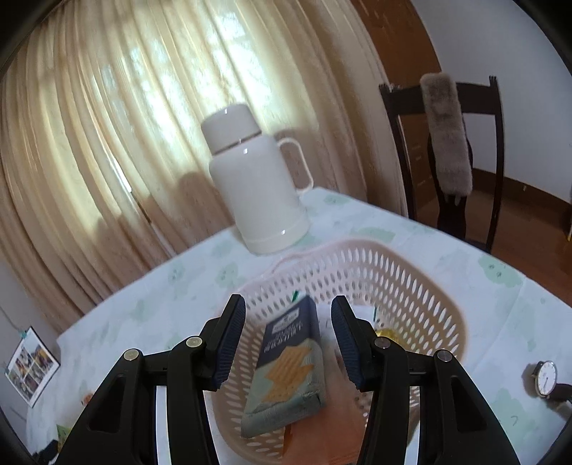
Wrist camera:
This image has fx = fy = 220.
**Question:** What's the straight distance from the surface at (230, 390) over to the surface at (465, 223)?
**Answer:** 82.3 centimetres

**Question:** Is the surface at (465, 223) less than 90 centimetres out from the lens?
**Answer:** yes

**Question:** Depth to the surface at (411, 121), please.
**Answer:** 114.7 centimetres

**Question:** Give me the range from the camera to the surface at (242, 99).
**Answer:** 71.3 centimetres

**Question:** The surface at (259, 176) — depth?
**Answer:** 31.3 centimetres

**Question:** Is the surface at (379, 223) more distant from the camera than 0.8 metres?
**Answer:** no

